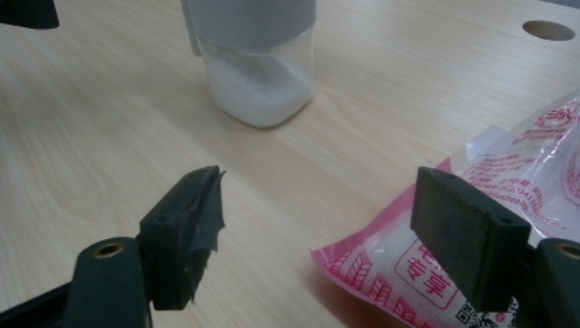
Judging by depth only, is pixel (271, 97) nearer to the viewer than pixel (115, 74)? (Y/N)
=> Y
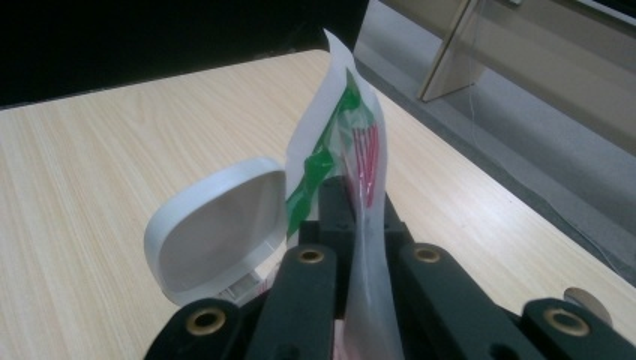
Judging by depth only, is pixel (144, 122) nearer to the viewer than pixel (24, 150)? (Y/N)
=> N
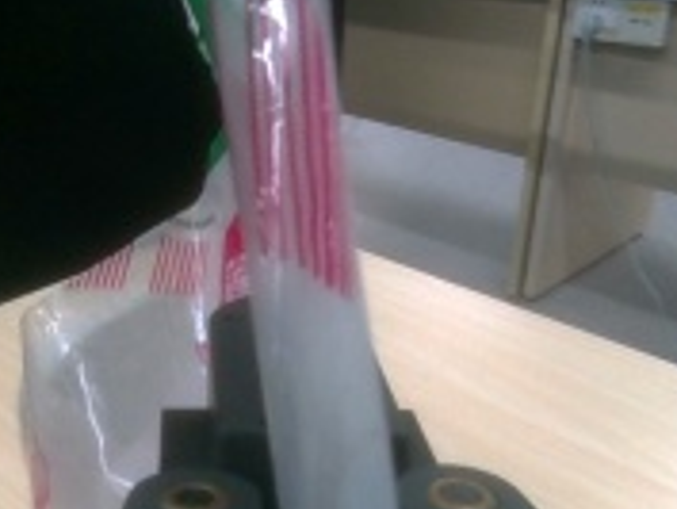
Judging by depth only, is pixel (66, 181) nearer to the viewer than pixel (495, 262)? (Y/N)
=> Y
